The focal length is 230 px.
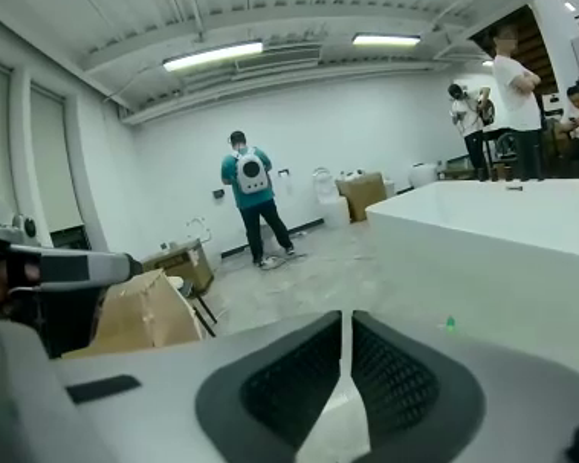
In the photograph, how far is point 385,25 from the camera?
2.473 metres

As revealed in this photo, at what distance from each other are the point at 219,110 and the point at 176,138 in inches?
33.17

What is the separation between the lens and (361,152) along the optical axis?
4.008 m

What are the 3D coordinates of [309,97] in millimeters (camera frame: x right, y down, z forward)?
(274, -2423, 3760)

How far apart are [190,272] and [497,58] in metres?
3.569

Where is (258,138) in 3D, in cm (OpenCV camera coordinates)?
(-56.3, -156.0, 378.6)

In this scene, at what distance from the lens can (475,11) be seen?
1895 mm

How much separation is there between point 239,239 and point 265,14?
3250 mm

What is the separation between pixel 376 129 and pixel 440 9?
2.415 m

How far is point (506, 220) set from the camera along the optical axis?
971 mm

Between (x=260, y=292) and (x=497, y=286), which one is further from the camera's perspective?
(x=260, y=292)

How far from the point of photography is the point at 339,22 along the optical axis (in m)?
2.390

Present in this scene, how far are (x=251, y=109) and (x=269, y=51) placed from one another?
3.577 feet

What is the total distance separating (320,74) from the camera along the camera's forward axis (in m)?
3.300

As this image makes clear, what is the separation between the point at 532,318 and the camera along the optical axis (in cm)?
46.2

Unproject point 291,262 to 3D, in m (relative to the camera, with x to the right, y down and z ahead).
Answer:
(0.013, 0.360, 2.760)

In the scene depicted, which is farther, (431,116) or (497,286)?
(431,116)

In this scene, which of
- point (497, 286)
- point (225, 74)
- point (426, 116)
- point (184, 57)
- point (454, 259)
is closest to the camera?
point (497, 286)

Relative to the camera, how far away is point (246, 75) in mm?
3091

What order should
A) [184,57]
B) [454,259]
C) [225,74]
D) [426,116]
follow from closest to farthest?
1. [454,259]
2. [184,57]
3. [225,74]
4. [426,116]

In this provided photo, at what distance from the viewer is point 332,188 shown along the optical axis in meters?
3.718

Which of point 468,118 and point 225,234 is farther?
point 225,234

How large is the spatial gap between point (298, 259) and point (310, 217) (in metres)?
1.464
